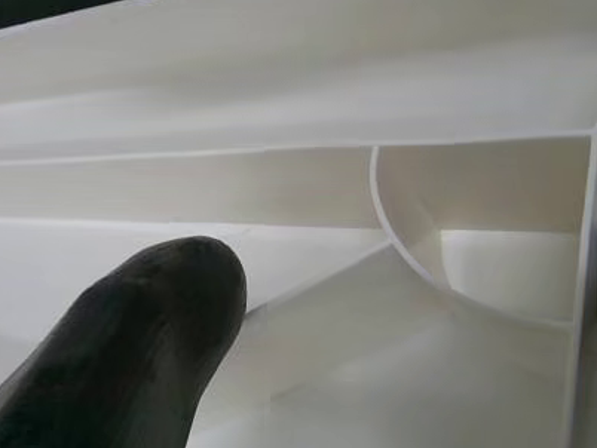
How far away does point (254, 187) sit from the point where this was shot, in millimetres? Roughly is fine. 155 mm
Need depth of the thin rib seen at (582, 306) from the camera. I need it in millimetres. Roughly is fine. 88 mm
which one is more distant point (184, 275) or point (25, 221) point (25, 221)
